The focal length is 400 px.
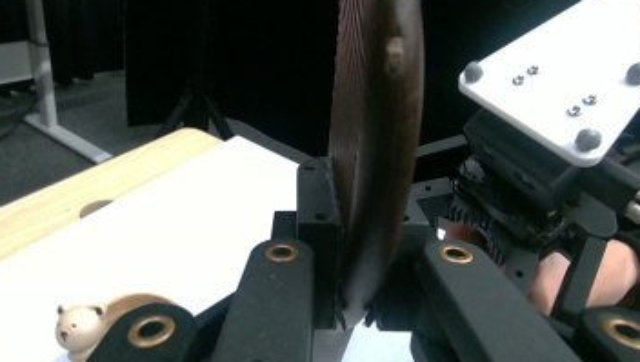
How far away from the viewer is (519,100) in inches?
5.71

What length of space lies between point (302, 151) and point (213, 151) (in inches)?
40.91

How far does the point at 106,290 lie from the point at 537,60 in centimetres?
37.9

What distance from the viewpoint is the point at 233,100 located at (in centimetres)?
166.2

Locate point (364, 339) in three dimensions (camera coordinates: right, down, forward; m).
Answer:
(0.042, 0.151, 0.384)

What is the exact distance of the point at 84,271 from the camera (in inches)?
14.56

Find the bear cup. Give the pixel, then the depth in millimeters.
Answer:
[91,324], 229 millimeters

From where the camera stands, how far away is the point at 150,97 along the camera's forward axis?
1.584 m

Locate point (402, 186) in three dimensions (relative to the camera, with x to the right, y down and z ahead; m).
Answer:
(0.013, 0.001, 0.062)

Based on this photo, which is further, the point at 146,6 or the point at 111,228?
the point at 146,6

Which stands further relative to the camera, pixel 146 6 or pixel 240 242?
pixel 146 6

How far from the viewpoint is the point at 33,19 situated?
1393mm

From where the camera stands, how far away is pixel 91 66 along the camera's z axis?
81.45 inches

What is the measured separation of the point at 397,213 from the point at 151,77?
1.684m

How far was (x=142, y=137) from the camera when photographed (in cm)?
178.8

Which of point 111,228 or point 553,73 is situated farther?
point 111,228

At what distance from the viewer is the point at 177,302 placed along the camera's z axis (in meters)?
0.368

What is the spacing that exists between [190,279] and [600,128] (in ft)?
1.187
